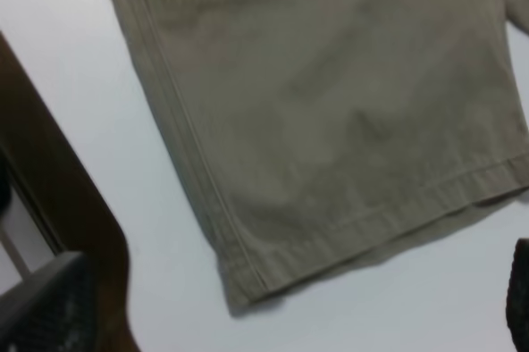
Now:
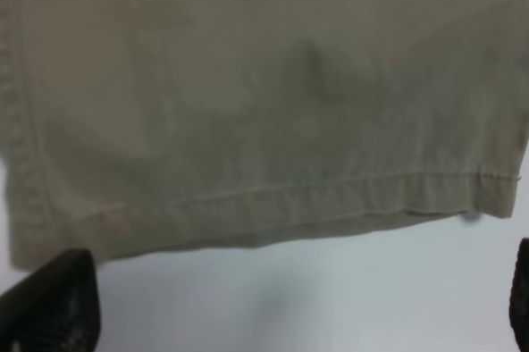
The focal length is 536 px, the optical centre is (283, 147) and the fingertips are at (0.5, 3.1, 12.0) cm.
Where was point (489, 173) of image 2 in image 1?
[514, 156]
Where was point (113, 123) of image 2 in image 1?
[265, 185]
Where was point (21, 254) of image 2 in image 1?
[237, 291]
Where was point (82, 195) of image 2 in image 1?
[261, 238]
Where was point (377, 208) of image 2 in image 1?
[451, 207]
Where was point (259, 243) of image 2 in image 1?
[382, 257]
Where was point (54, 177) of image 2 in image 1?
[243, 229]
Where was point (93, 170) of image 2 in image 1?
[263, 219]
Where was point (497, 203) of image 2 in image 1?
out of view
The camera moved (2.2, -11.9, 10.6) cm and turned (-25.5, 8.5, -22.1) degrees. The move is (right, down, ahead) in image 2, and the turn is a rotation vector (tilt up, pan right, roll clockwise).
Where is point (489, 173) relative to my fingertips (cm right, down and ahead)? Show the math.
Match in image 1: (514, 156)
Lens distortion: small
With the camera's turn undone = (514, 156) rotated by (25.5, -8.5, 22.1) degrees = (462, -9)
Parallax in y = -9 − 173 = -182 px
Pixels from centre = -9 − 147 = -156 px
Depth = (focal length × move down − pixels from centre × move ahead) / parallax = (536 × (-11.9) − (-156) × 10.6) / (-182) = (-6378.4 − (-1653.6)) / (-182) = -4724.8 / (-182) = 26.0 cm
Right of the camera = (x − centre x) × depth / focal length = (489 − 283) × 26.0 / 536 = 10.0 cm
Down from the camera = (y − centre y) × depth / focal length = (173 − 147) × 26.0 / 536 = 1.3 cm
Offset = (right, down, depth) − fingertips = (10.0, 1.3, 26.0) − (0.5, 3.1, 12.0) = (9.5, -1.8, 14.0) cm
Would closing now pinch that exact spot? no
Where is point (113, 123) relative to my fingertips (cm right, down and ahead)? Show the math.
Match in image 1: (265, 185)
Lens distortion: small
With the camera's turn undone = (265, 185) rotated by (25.5, -8.5, 22.1) degrees = (216, -87)
Parallax in y = -87 − 123 = -210 px
Pixels from centre = -87 − 147 = -234 px
Depth = (focal length × move down − pixels from centre × move ahead) / parallax = (536 × (-11.9) − (-234) × 10.6) / (-210) = (-6378.4 − (-2480.4)) / (-210) = -3898 / (-210) = 18.6 cm
Right of the camera = (x − centre x) × depth / focal length = (113 − 283) × 18.6 / 536 = -5.9 cm
Down from the camera = (y − centre y) × depth / focal length = (123 − 147) × 18.6 / 536 = -0.8 cm
Offset = (right, down, depth) − fingertips = (-5.9, -0.8, 18.6) − (0.5, 3.1, 12.0) = (-6.4, -3.9, 6.6) cm
Would closing now pinch that exact spot? no
